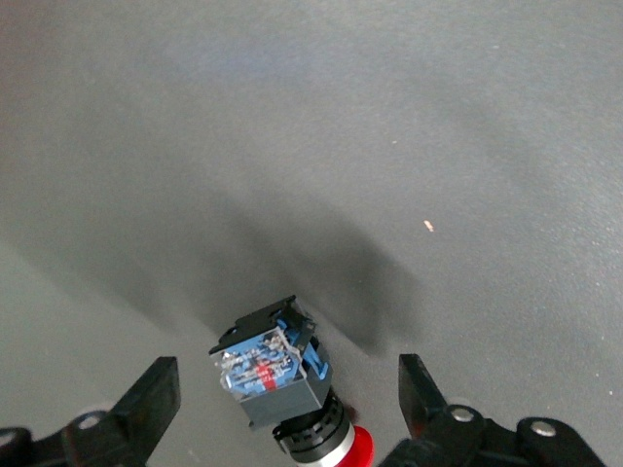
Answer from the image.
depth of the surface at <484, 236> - 14.6 cm.
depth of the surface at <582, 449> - 9.0 cm.
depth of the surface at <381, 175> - 14.6 cm.
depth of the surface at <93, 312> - 19.2 cm.
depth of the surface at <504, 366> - 16.0 cm.
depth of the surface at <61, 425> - 22.4 cm.
